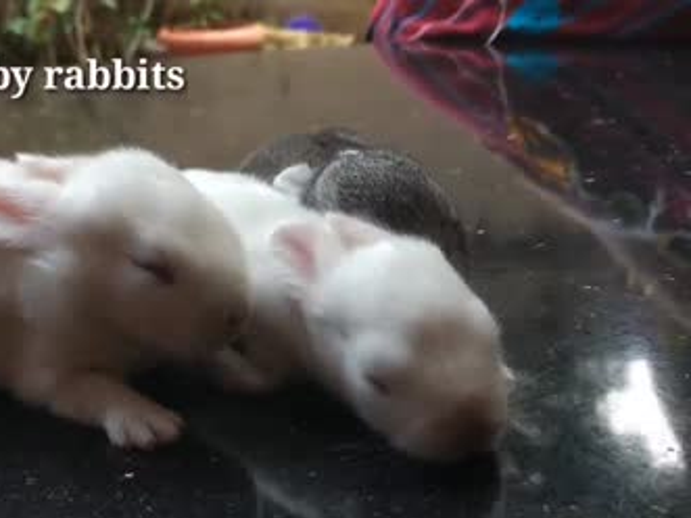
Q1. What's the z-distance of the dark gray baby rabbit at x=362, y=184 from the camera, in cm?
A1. 48 centimetres

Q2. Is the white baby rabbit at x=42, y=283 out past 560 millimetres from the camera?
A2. no

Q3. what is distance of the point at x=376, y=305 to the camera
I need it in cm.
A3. 41 centimetres

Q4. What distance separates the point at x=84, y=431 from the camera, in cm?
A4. 44 centimetres

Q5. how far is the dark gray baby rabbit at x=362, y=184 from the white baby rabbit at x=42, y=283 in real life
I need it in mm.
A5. 104 millimetres

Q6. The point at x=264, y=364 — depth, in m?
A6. 0.46 metres

